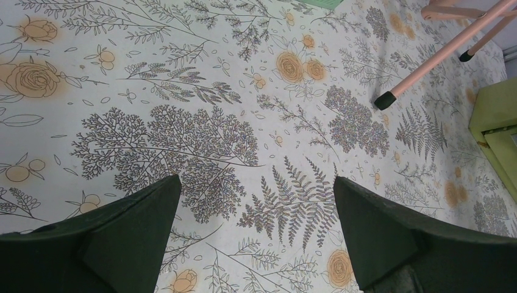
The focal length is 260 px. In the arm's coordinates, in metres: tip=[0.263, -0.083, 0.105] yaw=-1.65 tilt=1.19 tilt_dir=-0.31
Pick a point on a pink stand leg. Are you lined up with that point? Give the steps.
Pink stand leg: at (386, 99)
Going straight down, the gripper lands at: (201, 194)
Offset right in the picture ≈ 0.252 m
Offset up in the picture ≈ 0.143 m
Picture right, in the arm's axes = (cos(yaw), sin(yaw)) = (cos(-1.65), sin(-1.65)) = (-0.079, -0.997)
Picture up, in the arm's axes = (-sin(yaw), cos(yaw)) = (0.997, -0.079)
Move = offset right × picture right + offset up × picture up = 0.252 × (-0.079, -0.997) + 0.143 × (0.997, -0.079) = (0.123, -0.263) m
New position = tip + move = (0.263, -0.083) + (0.123, -0.263) = (0.386, -0.346) m
Distance to move = √(0.123² + (-0.263)²) = 0.290 m
Lined up (within 0.02 m)? 0.290 ≥ 0.02, so no
